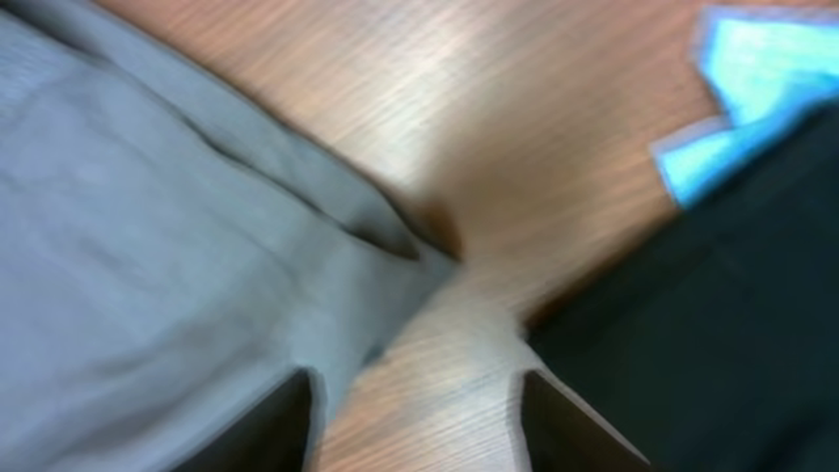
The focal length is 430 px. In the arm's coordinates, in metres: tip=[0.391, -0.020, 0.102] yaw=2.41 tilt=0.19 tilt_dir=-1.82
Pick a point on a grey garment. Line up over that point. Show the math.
Grey garment: at (216, 266)
Spot straight below the gripper: (437, 249)
Gap right in the image ~ -0.112 m
Gap up in the image ~ -0.013 m
Image right, in the arm's axes = (cos(yaw), sin(yaw)) = (cos(2.41), sin(2.41)) = (-0.744, 0.668)
Image up, in the arm's axes = (-sin(yaw), cos(yaw)) = (-0.668, -0.744)
Move = gap right * image right + gap up * image up = -0.112 * (-0.744, 0.668) + (-0.013) * (-0.668, -0.744) = (0.092, -0.065) m
Goal = tip + move = (0.391, -0.020) + (0.092, -0.065) = (0.483, -0.085) m
Distance to move = sqrt(0.092**2 + (-0.065)**2) = 0.113 m
Lined up before the move (within 0.02 m)? 0.113 >= 0.02, so no
